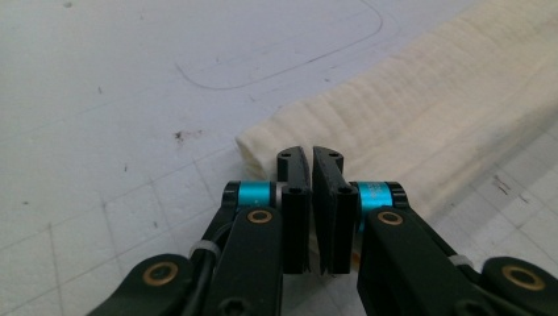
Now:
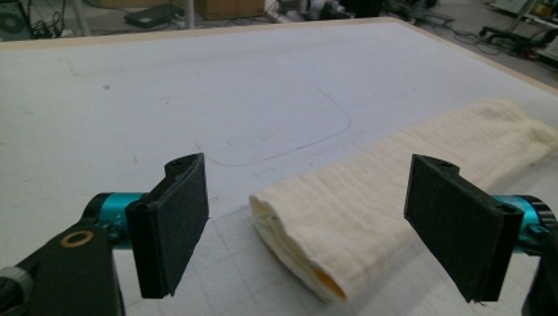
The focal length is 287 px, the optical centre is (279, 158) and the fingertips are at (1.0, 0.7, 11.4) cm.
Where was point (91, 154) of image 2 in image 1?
[46, 88]
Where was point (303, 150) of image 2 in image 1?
[316, 63]
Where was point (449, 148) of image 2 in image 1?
[514, 42]
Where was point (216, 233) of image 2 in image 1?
[198, 177]
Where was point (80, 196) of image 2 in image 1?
[31, 140]
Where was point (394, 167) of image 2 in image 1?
[436, 84]
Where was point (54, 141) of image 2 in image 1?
[3, 74]
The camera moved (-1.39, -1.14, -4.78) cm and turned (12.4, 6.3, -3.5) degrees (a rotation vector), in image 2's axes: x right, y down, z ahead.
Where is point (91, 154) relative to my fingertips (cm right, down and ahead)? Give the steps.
In image 1: (46, 88)
Lens distortion: small
Without the rotation = (46, 88) rotated by (-12.4, -6.3, 3.5) degrees = (2, 132)
Parallax in x = 2 − 91 = -89 px
Pixels from centre = 2 − 279 = -277 px
Depth = (focal length × move right − pixels from centre × move ahead) ÷ parallax = (287 × (-1.39) − (-277) × (-4.78)) ÷ (-89) = (-398.93 − 1324.06) ÷ (-89) = -1722.99 ÷ (-89) = 19.4 cm
Right of the camera ≈ -12.9 cm
Down from the camera ≈ -0.2 cm
From the fingertips = (right, down, depth) − fingertips = (-12.9, -0.2, 19.4) − (1.0, 0.7, 11.4) = (-13.9, -0.9, 8.0) cm
Between the fingers? no
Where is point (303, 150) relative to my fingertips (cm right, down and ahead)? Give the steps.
In image 1: (316, 63)
Lens distortion: small
Without the rotation = (316, 63) rotated by (-12.4, -6.3, 3.5) degrees = (287, 130)
Parallax in y = 130 − 150 = -20 px
Pixels from centre = 130 − 158 = -28 px
Depth = (focal length × move down − pixels from centre × move ahead) ÷ parallax = (287 × (-1.14) − (-28) × (-4.78)) ÷ (-20) = (-327.18 − 133.84) ÷ (-20) = -461.02 ÷ (-20) = 23.1 cm
Right of the camera = (x − centre x) × depth ÷ focal length = (303 − 279) × 23.1 ÷ 287 = 1.9 cm
Down from the camera = (y − centre y) × depth ÷ focal length = (150 − 158) × 23.1 ÷ 287 = -0.6 cm
From the fingertips = (right, down, depth) − fingertips = (1.9, -0.6, 23.1) − (1.0, 0.7, 11.4) = (0.9, -1.3, 11.7) cm
Between the fingers? no
